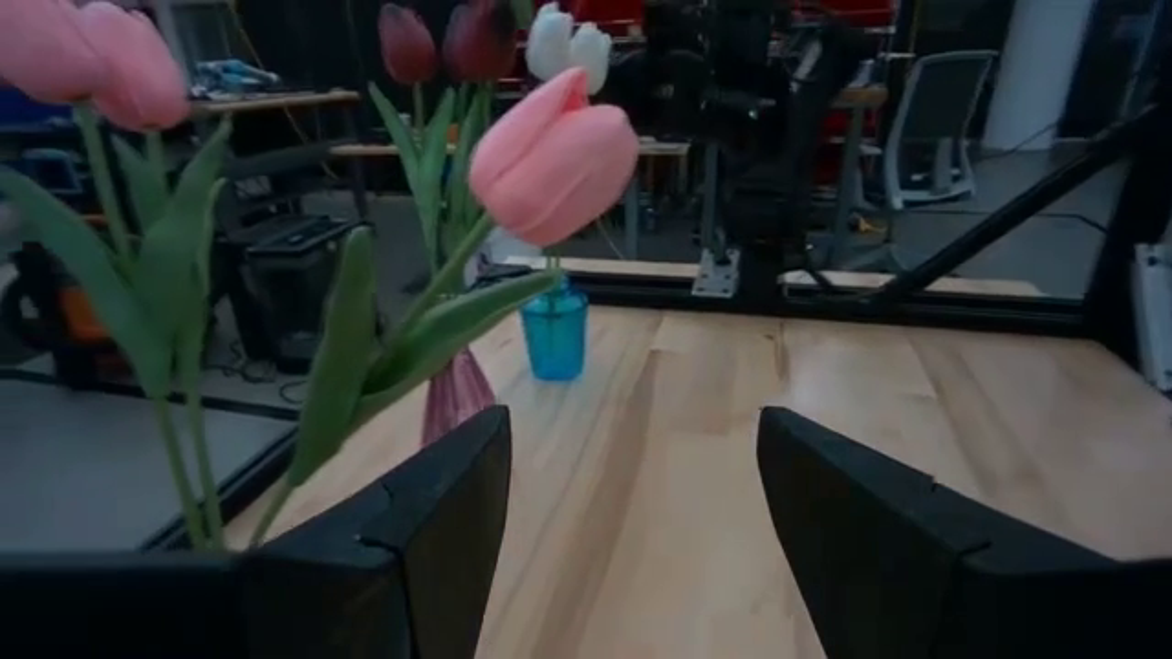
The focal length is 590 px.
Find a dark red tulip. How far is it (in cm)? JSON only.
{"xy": [405, 37], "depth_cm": 36.2}
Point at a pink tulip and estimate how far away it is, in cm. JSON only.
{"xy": [555, 156], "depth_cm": 15.1}
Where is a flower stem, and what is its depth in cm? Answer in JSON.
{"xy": [83, 116], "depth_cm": 21.3}
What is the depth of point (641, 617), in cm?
33.7
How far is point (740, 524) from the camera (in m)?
0.402
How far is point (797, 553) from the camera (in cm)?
9.2
